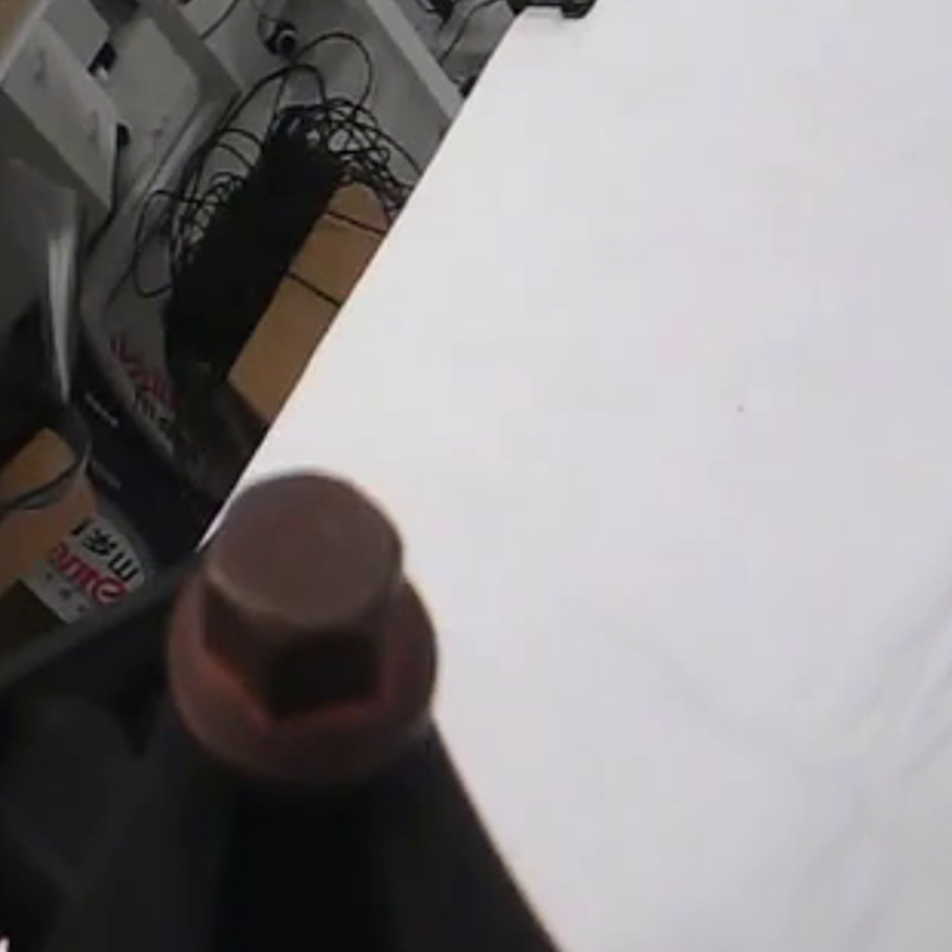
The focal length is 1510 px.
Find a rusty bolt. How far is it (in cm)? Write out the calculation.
Position in the image: (299, 640)
Edges: (302, 477), (302, 781)
Size in pixels = 781 - 477 = 304 px
Actual size: about 1.8 cm
Distance from the camera = focal length * actual size / size in pixels = 1510 * 1.8 / 304 = 8.9 cm
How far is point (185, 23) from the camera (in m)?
1.493
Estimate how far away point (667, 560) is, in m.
0.489
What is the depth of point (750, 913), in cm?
40.6
